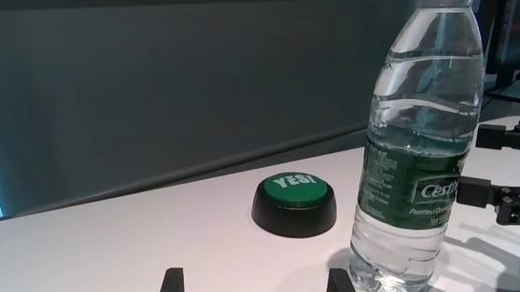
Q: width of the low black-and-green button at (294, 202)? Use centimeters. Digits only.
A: 7.9
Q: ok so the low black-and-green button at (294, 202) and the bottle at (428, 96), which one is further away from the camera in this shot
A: low black-and-green button
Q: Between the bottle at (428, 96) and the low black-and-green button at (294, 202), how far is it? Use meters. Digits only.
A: 0.160
